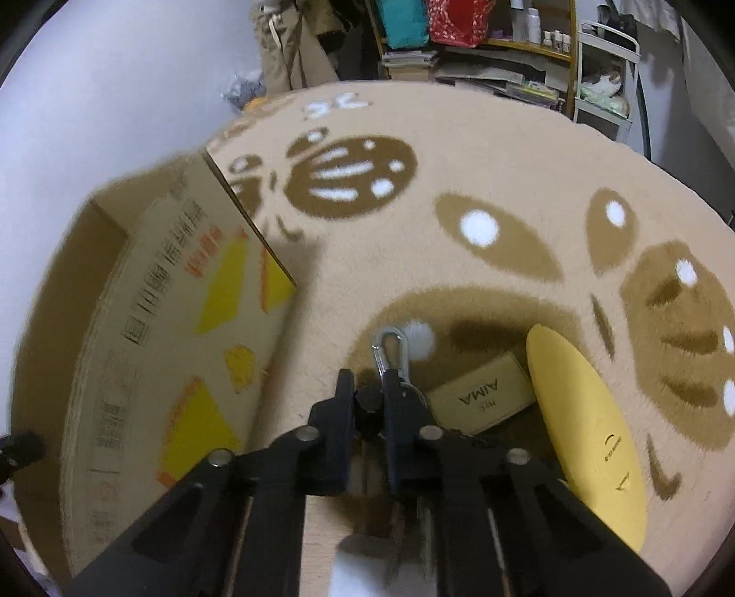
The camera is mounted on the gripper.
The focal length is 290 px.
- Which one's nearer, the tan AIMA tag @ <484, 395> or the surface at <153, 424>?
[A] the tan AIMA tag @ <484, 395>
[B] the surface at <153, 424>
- [B]
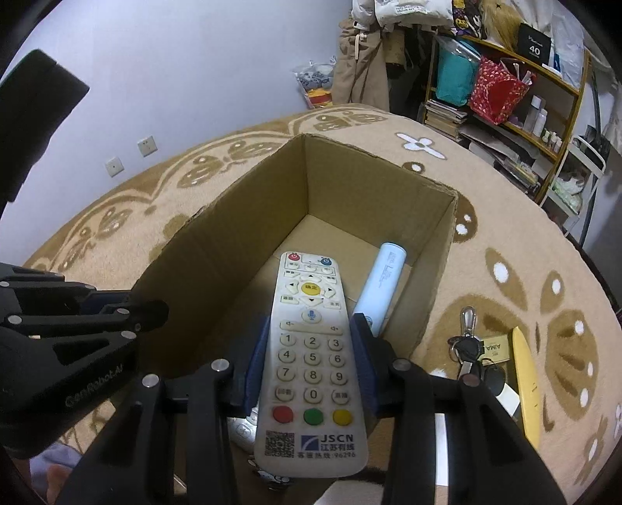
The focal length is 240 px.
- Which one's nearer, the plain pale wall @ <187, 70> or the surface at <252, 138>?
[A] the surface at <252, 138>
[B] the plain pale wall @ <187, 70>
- [A]
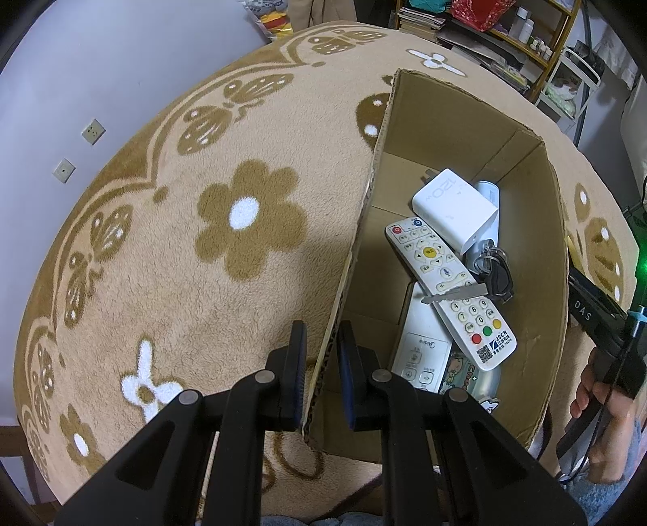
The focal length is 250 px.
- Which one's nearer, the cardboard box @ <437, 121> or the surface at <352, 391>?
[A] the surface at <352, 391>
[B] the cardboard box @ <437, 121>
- [A]
